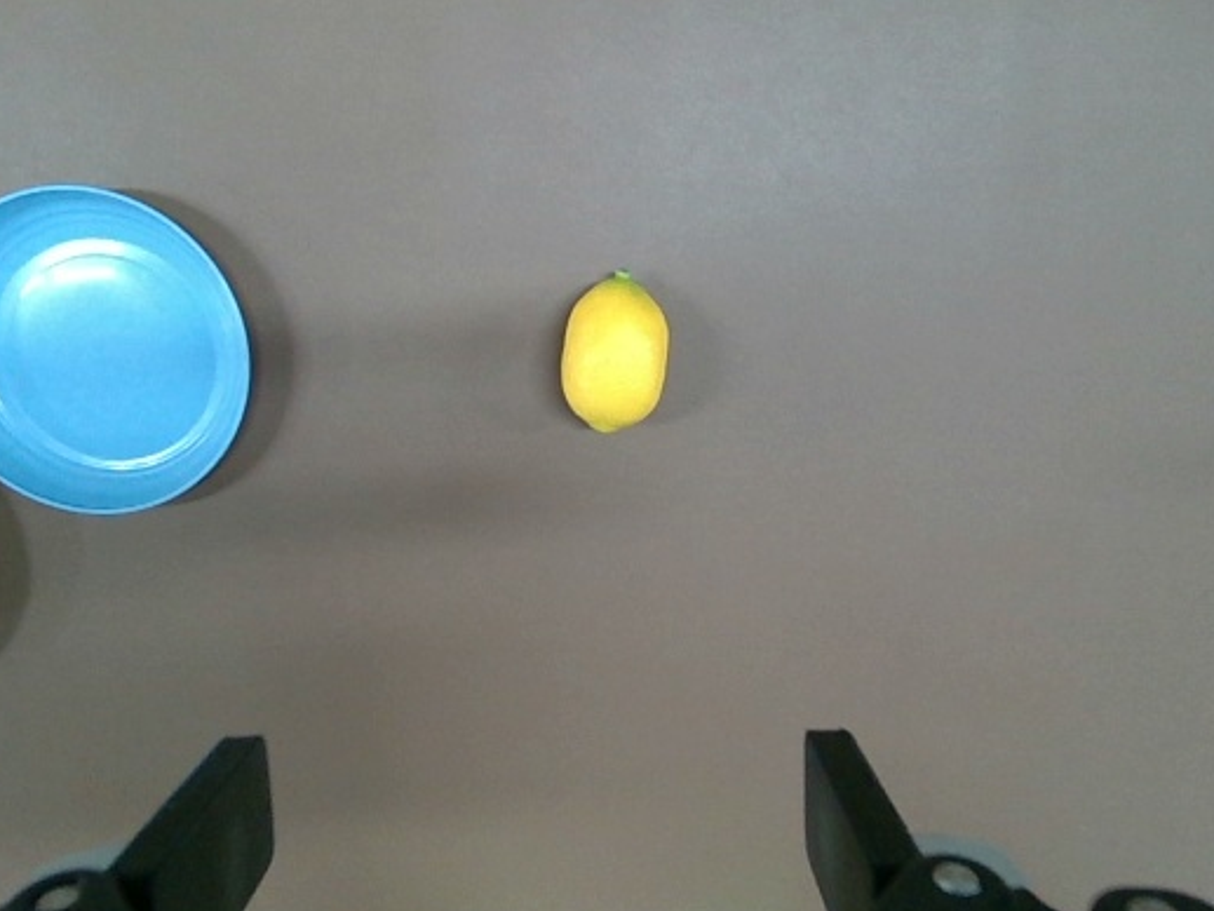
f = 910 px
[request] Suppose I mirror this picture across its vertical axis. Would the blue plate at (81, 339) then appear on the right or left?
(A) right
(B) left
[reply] (A)
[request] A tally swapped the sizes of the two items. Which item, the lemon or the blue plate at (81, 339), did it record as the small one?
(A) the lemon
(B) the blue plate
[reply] (B)
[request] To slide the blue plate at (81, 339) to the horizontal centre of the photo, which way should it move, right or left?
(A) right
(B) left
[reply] (A)
